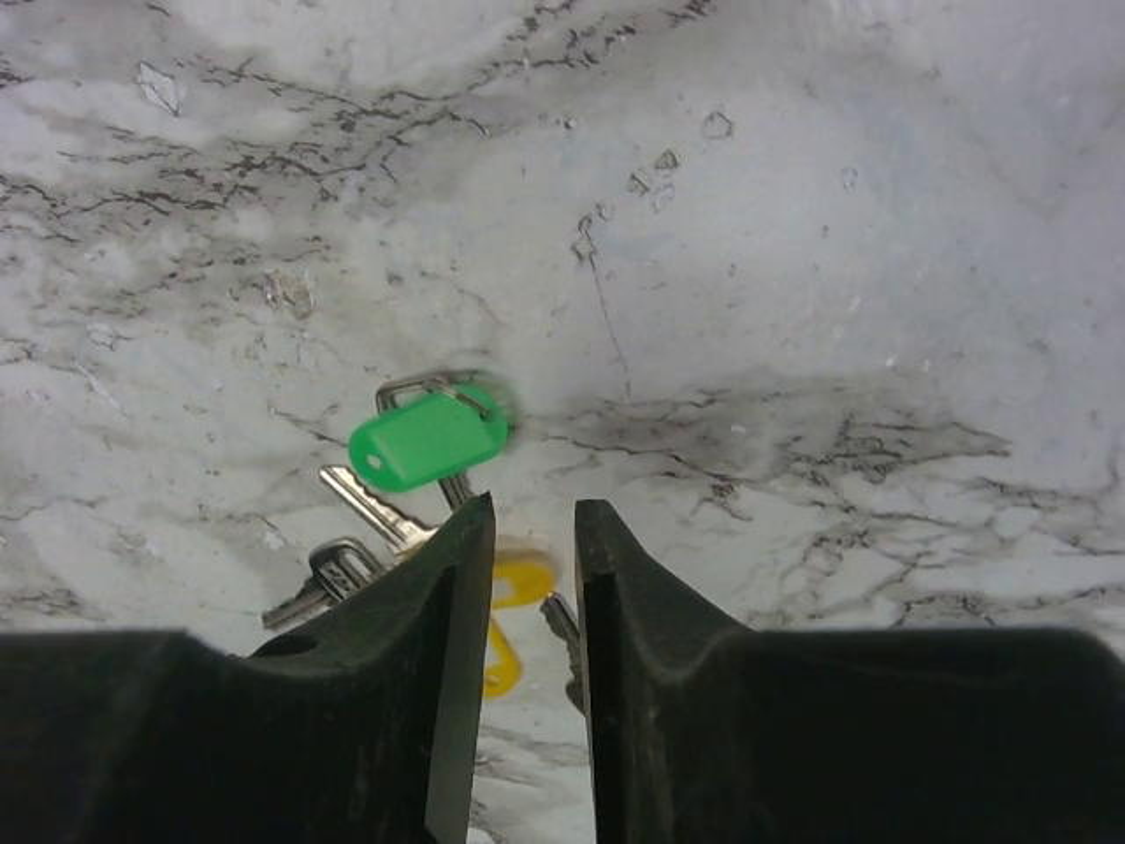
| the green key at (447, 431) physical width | 21 millimetres |
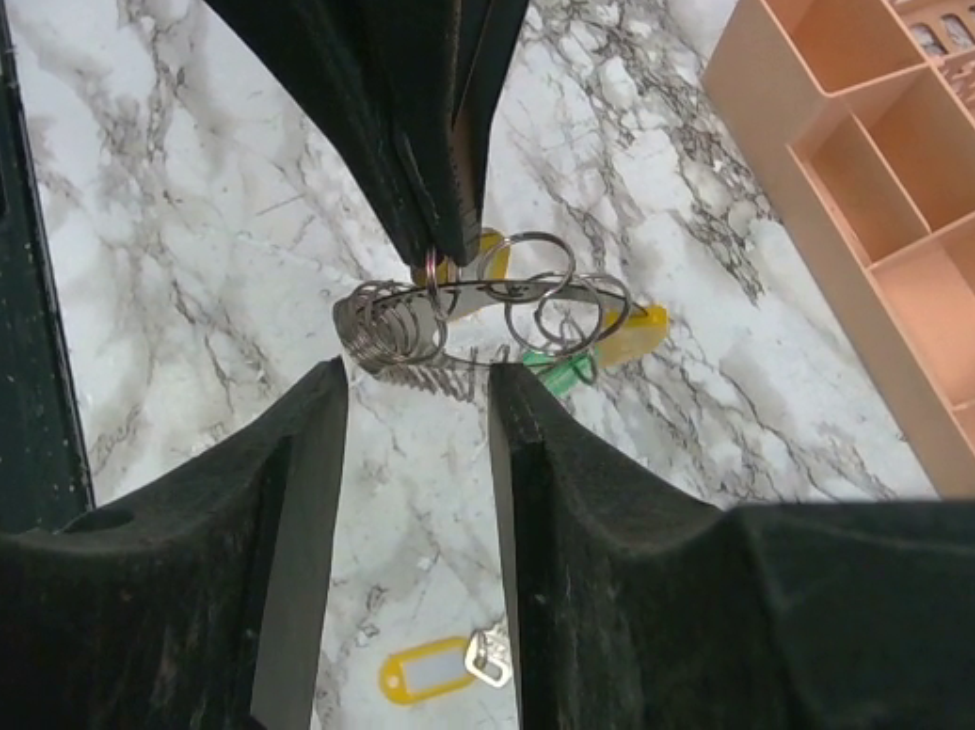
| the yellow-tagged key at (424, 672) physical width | 24 millimetres |
